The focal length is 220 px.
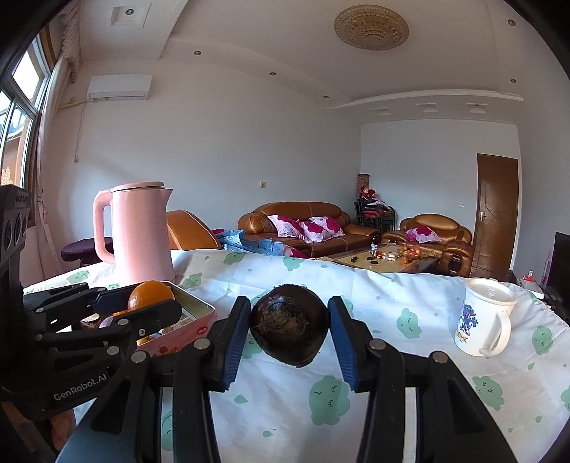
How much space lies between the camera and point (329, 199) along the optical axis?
394.7 cm

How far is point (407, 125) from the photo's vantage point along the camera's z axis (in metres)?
3.474

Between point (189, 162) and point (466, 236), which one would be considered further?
point (466, 236)

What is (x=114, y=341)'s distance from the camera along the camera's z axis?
8.0cm

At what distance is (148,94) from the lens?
172.0 cm

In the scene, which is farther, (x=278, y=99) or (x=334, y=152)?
(x=334, y=152)

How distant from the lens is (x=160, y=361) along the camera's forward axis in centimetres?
6.7

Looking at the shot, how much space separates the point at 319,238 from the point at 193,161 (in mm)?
1854

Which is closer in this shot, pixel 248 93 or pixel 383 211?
pixel 248 93

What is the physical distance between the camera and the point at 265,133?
2.904 meters

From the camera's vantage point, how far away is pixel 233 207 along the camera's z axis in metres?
2.798

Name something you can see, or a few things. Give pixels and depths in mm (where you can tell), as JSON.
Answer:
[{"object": "tin", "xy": [200, 309], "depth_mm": 302}, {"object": "white mug", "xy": [485, 326]}, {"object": "dark brown round fruit", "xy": [289, 329], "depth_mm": 104}]

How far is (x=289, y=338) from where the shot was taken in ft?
0.338

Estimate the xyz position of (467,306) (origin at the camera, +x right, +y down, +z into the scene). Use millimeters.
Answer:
(256, 86, 223)

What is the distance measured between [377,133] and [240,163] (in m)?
3.170

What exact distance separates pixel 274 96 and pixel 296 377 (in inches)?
142.06

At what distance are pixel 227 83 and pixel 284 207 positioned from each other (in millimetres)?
2013

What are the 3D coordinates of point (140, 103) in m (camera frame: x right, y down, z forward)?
(-1.706, -1.645, 1.704)
